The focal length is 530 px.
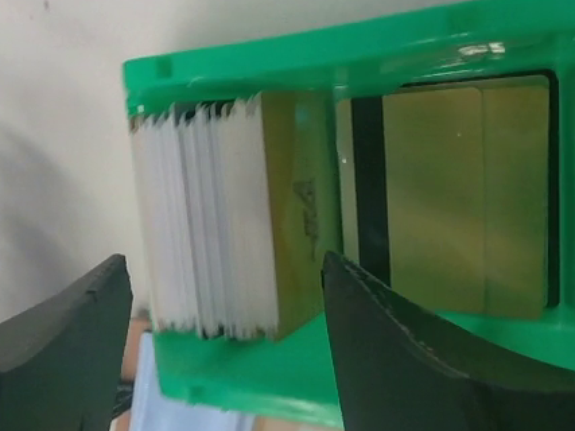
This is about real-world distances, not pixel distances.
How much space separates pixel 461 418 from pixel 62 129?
283 mm

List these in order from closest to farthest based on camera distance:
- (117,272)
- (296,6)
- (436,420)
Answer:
(436,420) < (117,272) < (296,6)

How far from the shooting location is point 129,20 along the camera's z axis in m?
0.260

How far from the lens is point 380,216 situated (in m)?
0.213

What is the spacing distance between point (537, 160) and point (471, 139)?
2.3cm

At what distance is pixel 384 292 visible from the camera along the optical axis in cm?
11.4

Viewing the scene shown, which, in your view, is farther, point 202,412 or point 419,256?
point 202,412

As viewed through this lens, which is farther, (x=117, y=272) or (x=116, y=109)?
(x=116, y=109)

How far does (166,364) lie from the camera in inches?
7.63

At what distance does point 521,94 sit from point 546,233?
0.163 feet

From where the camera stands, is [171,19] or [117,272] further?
[171,19]

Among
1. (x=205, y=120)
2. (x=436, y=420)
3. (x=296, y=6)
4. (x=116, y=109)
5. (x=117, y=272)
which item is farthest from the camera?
(x=116, y=109)

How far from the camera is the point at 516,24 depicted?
5.16 inches

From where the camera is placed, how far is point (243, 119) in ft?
0.598

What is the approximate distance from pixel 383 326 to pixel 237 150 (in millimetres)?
105

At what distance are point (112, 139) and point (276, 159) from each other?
13.3 cm

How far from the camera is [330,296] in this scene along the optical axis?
0.143 meters

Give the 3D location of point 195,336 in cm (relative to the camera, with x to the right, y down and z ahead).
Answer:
(-3.6, 4.7, 20.4)

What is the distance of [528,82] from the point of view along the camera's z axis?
0.605 ft

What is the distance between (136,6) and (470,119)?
17.1cm

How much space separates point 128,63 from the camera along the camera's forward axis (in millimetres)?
174

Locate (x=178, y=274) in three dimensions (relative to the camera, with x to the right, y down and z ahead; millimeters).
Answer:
(-43, 23, 202)

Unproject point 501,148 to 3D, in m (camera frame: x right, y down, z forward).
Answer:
(0.075, -0.024, 0.194)
